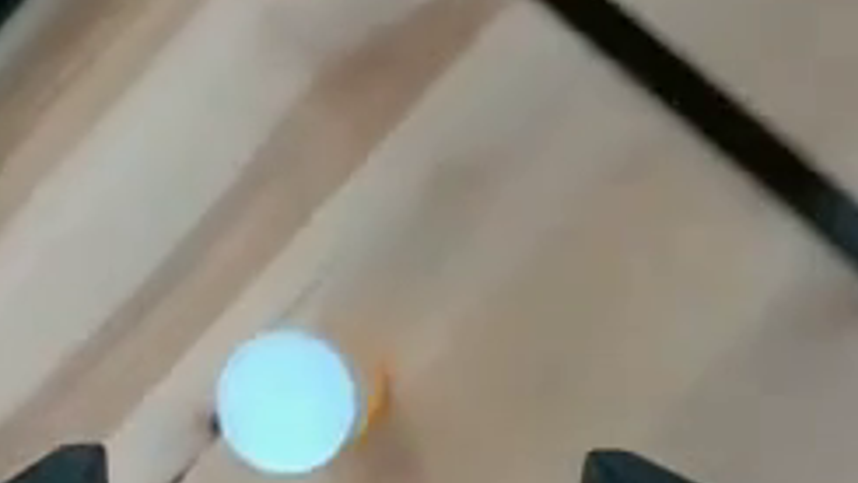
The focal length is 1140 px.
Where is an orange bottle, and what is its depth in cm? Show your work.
Position in the image: (285, 400)
Opposite edges: (239, 459), (339, 347)
Size in the image = sqrt((339 - 239)^2 + (459 - 347)^2) = 150 px
Physical size ≈ 2.8 cm
Distance = focal length * physical size / size in the image = 1140 * 2.8 / 150 = 21.3 cm
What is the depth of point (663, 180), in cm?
24.9
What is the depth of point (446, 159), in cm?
26.0
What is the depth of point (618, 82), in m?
0.252
